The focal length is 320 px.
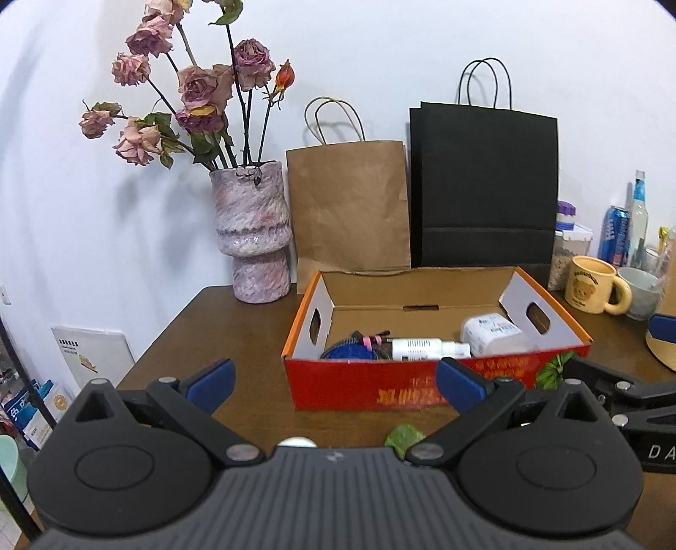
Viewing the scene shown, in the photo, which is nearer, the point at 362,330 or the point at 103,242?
the point at 362,330

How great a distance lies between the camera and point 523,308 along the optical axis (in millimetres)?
416

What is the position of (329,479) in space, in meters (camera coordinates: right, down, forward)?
(-0.001, 0.037, 0.051)

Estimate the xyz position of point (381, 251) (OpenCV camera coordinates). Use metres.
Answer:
(0.079, -0.054, 0.541)

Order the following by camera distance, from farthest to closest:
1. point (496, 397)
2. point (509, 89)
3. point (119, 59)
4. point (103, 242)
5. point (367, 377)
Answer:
point (103, 242) > point (509, 89) > point (119, 59) > point (367, 377) > point (496, 397)

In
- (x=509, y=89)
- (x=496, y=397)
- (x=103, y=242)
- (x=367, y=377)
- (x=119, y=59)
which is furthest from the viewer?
(x=103, y=242)

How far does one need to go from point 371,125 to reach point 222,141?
0.886 feet

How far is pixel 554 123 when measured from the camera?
39.1 centimetres

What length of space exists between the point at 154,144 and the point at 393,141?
38.7cm

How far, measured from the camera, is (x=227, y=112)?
53.0cm

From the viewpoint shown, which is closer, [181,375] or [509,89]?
[181,375]

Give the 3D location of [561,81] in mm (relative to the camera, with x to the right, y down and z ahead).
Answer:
(485, -433, 440)

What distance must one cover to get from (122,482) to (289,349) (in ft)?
0.860

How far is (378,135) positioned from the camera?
0.538 m

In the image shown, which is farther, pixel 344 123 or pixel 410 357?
pixel 344 123

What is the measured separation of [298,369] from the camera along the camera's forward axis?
0.291m

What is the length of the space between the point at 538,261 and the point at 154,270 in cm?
83.7

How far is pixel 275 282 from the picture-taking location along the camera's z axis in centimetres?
56.0

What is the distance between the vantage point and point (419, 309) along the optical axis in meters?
0.504

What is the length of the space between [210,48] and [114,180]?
0.380 meters

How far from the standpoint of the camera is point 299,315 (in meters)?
0.364

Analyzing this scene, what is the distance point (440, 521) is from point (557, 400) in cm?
5.8

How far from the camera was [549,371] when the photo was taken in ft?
0.888
